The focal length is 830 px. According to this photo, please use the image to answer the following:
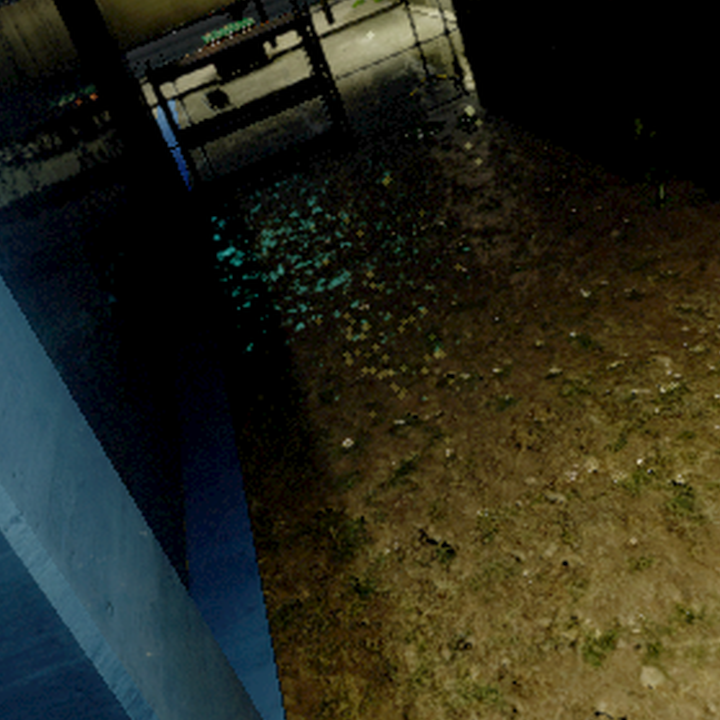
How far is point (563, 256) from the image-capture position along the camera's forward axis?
785cm

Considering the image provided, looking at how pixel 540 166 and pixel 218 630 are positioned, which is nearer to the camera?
pixel 218 630

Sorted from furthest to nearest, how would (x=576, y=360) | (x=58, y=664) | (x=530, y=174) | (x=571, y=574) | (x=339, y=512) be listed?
(x=530, y=174) → (x=576, y=360) → (x=339, y=512) → (x=571, y=574) → (x=58, y=664)

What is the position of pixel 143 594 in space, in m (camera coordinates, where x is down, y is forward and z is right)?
(0.86, 3.18, -0.82)

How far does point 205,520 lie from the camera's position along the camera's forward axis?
251 inches

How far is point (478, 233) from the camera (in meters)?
8.81

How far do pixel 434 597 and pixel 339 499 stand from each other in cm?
121

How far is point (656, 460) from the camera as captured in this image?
547 cm

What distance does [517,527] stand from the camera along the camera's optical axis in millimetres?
5395

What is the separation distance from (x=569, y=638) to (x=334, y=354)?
371cm

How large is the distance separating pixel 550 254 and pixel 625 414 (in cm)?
250

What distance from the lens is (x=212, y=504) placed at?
649cm

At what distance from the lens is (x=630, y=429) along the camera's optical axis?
5.76 metres

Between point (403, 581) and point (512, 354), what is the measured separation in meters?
2.30

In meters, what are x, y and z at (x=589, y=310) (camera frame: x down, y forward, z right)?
(-0.45, 7.01, 1.89)

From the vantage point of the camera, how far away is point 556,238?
818cm

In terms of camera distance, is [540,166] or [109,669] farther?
[540,166]

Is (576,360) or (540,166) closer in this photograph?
(576,360)

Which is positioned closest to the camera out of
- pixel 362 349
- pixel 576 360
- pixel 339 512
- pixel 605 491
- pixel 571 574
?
pixel 571 574

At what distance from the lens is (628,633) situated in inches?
181

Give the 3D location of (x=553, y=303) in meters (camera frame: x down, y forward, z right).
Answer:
(-0.53, 7.28, 1.66)

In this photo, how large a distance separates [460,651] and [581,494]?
4.25 feet

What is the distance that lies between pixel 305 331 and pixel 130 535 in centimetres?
513
